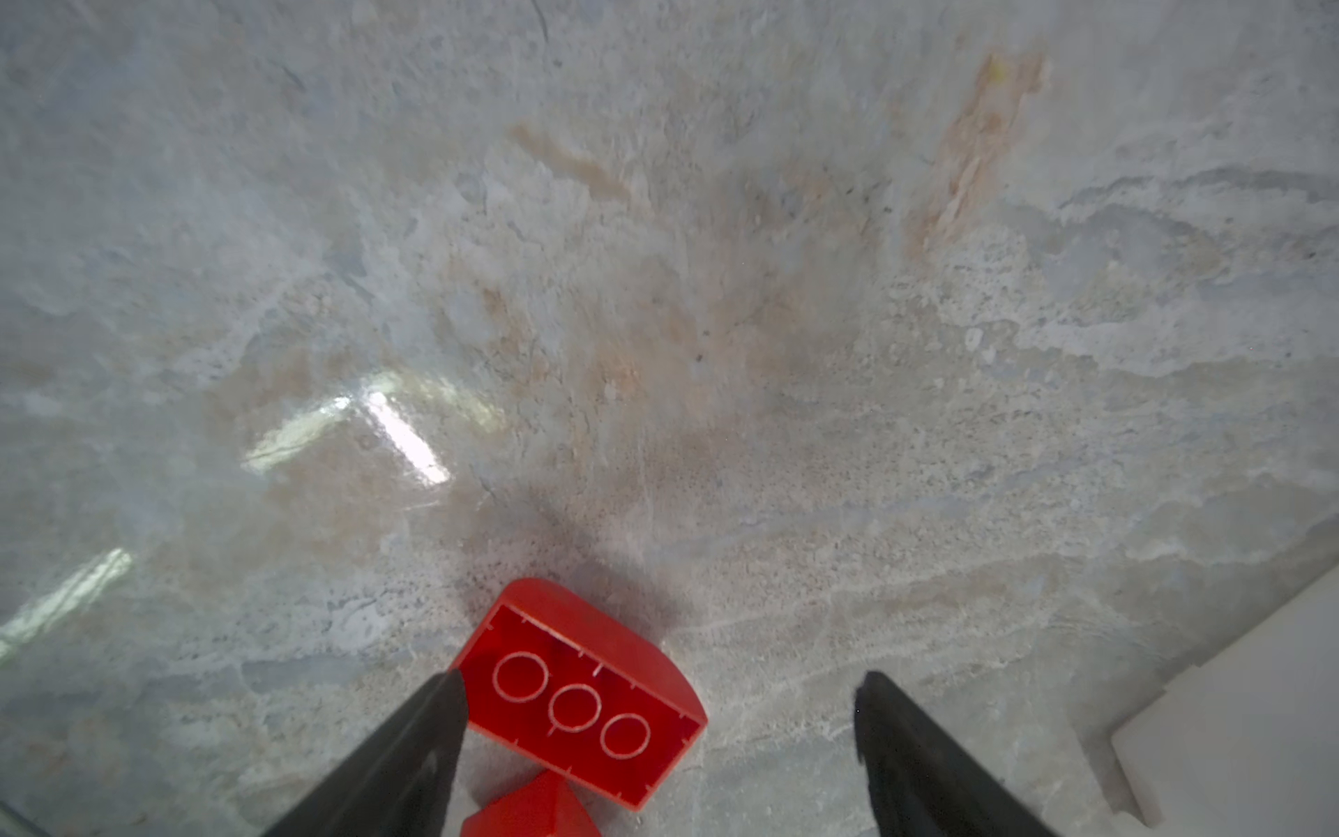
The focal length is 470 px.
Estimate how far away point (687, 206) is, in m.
0.117
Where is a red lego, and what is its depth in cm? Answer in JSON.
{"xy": [574, 690], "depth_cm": 12.0}
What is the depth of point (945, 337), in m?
0.135
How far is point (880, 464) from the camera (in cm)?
14.1
